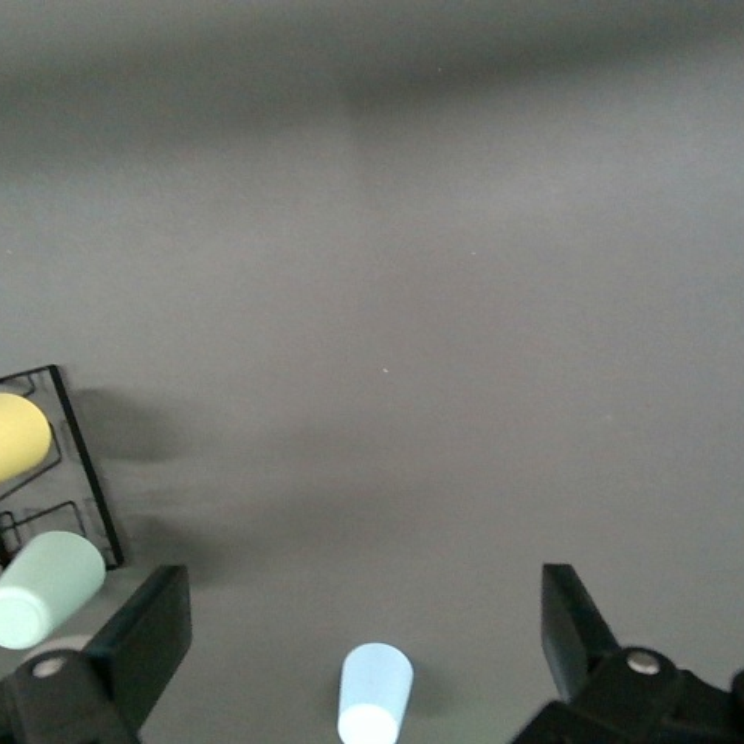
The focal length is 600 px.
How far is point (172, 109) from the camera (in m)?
0.55
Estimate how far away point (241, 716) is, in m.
0.68
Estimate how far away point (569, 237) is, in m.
0.54
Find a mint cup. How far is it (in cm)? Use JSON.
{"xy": [53, 577], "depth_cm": 51.9}
